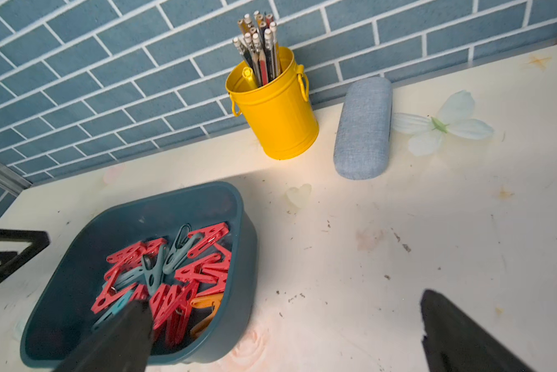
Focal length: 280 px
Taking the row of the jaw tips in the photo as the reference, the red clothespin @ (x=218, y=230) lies above it.
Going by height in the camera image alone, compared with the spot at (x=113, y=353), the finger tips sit higher.
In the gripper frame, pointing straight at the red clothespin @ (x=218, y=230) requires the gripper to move down.
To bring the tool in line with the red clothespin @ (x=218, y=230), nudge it left.
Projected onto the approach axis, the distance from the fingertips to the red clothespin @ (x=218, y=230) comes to 8.2 inches.
